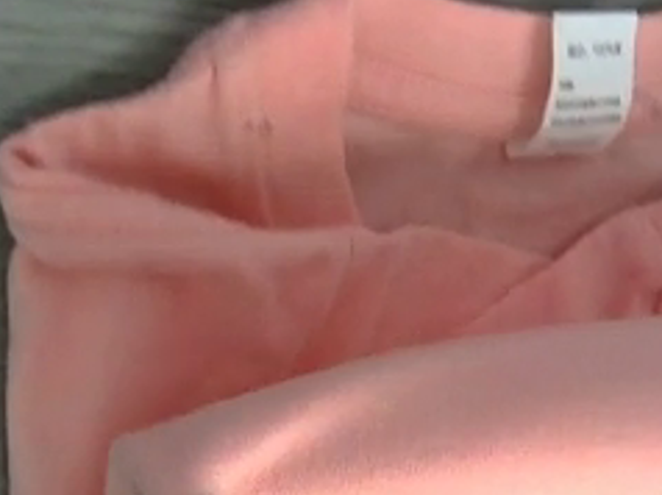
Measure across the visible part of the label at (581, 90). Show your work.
True span ≈ 3.3 cm
Edge pixels: (559, 155), (608, 13)
Apparent span = √((608 - 559)² + (155 - 13)²) = 150 px
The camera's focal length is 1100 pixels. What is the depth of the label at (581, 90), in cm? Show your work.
Depth = focal length · true span / apparent span = 1100 · 3.3 / 150 = 24.2 cm
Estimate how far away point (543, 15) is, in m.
0.239
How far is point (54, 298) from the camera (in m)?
0.209
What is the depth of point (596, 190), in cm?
27.3
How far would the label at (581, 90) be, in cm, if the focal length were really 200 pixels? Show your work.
Depth = focal length · true span / apparent span = 200 · 3.3 / 150 = 4.4 cm
